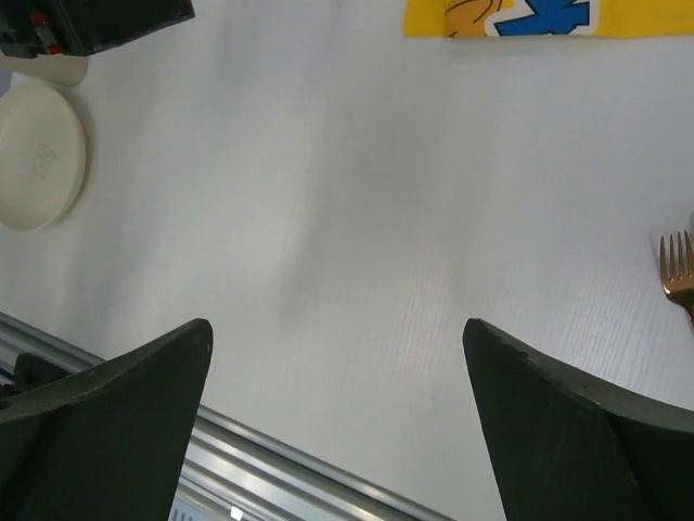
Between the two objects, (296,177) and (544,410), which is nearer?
(544,410)

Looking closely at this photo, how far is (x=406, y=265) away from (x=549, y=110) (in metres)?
0.183

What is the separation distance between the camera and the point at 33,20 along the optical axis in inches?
8.87

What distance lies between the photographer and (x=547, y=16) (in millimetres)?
347

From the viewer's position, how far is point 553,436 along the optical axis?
0.087 m

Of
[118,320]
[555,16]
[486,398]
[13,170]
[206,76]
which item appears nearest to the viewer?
[486,398]

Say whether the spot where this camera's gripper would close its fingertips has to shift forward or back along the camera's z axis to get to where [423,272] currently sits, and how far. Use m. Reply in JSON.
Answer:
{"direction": "forward", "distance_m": 0.250}

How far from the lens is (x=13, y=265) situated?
0.613 metres

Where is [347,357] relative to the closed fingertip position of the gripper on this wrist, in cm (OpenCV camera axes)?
(0.4, 7.3, 27.7)

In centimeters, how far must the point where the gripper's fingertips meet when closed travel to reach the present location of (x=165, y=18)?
23.5

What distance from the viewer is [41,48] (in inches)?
9.35

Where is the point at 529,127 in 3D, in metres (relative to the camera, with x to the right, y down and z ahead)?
(0.159, -0.119, 0.367)

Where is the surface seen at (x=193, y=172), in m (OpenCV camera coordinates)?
(-0.179, -0.107, 0.494)

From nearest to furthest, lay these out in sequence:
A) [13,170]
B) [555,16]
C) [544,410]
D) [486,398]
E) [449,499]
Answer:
[544,410] < [486,398] < [555,16] < [449,499] < [13,170]

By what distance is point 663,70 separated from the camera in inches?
13.10

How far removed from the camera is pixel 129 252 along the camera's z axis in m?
0.530

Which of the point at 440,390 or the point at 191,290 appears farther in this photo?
the point at 191,290

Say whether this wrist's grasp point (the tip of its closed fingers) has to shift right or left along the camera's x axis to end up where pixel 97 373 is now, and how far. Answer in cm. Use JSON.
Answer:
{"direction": "left", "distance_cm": 5.1}

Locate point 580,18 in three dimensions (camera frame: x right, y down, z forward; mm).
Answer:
(190, -199, 340)

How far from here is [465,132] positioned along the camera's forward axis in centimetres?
38.5

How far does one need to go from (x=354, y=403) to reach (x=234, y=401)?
14.3 centimetres

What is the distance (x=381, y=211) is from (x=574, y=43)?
0.709 feet

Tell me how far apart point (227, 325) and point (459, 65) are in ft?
1.171

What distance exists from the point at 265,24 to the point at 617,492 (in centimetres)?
51.1

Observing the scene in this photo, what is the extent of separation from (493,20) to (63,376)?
648mm

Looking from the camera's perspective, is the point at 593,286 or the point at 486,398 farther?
the point at 593,286

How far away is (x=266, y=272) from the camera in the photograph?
0.458 m
